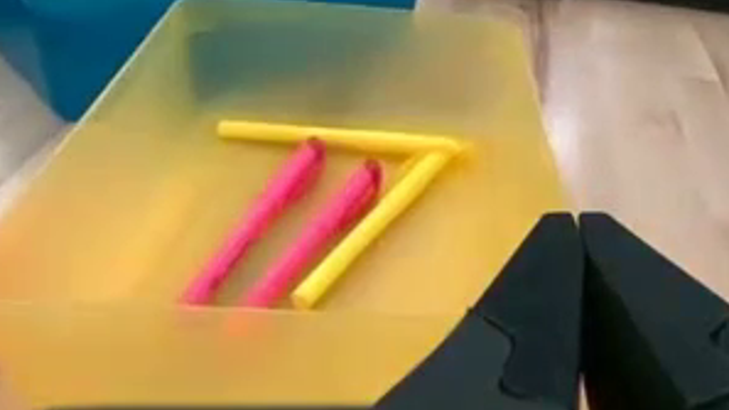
Q1. Depth reading at the point at (320,244)? Give it in mm. Return JSON.
A1. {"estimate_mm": 366}

Q2. Estimate the camera's range to the point at (261,119). Give it in mm. Return JSON.
A2. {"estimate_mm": 476}

Q3. What depth would a depth sensor at the camera report for the point at (160,168)? Give it in mm. Return JSON.
A3. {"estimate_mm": 419}

Q4. Not the pixel distance, the real one: how far is the point at (160,168) from the point at (261,119)? Give it in mm. Return JSON.
A4. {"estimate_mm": 77}

Q5. the depth at the point at (575,11)? Give it in mm. Return JSON.
A5. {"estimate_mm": 663}

Q6. More than 790 mm between the camera and the point at (187,197)? Return JSON.
A6. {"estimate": false}

